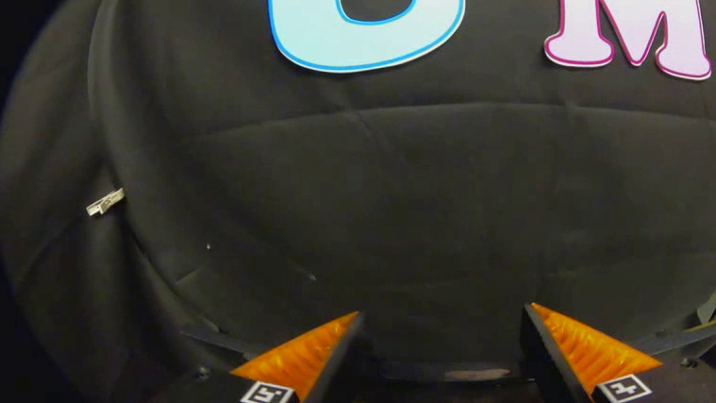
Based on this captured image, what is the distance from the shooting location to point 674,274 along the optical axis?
445 millimetres

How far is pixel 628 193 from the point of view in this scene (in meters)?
0.391

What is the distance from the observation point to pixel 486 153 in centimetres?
42.4

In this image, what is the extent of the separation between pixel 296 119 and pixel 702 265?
1039mm

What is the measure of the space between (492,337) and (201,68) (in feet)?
2.978

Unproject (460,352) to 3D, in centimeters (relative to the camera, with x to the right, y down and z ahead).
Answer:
(24.5, 46.5, 70.0)

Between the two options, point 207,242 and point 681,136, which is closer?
point 681,136

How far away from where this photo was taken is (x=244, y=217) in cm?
57.9

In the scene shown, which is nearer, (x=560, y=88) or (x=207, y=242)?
(x=560, y=88)

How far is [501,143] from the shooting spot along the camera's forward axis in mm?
411

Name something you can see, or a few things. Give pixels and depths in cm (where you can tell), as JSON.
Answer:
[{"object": "small metal clip", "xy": [105, 202]}, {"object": "black cloth wall", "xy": [438, 207], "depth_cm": 48.6}, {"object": "dark band", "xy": [447, 396]}, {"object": "small square black-and-white marker tag", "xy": [268, 394], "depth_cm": 7.4}]

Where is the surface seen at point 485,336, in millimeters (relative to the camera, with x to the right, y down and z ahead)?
(290, 386, 646)

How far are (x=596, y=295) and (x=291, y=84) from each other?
0.789 metres

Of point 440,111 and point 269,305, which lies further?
point 269,305

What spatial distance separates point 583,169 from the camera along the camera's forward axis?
397 mm

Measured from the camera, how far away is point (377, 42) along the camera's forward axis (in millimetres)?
375

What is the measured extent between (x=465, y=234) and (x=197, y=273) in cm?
65.8

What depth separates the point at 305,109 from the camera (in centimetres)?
44.5
